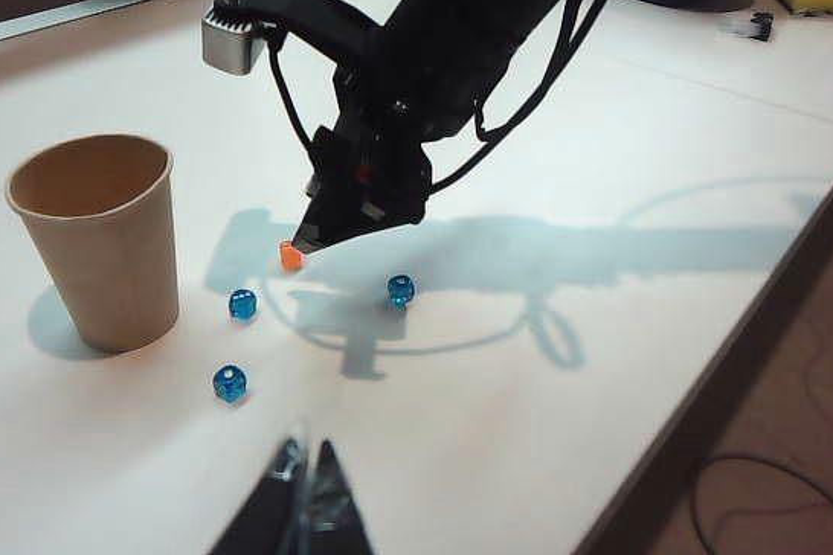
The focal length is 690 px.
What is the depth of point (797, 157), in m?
0.521
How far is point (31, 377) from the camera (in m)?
0.345
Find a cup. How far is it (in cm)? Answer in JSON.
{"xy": [102, 240], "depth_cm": 30.6}
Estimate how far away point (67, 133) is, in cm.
55.7
